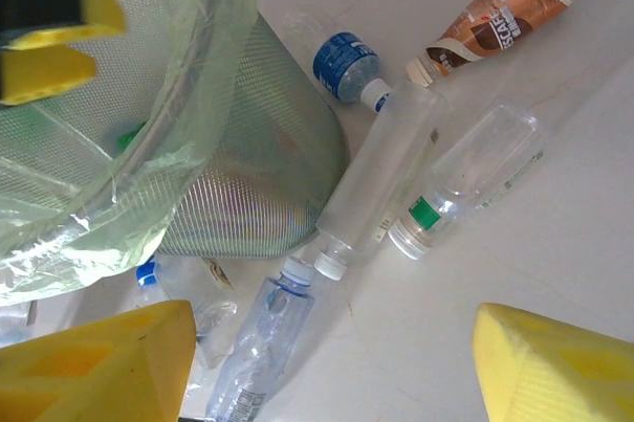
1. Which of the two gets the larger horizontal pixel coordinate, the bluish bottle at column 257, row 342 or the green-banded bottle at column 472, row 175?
the green-banded bottle
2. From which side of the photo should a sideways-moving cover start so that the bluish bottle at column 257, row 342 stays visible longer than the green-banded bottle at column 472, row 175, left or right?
right
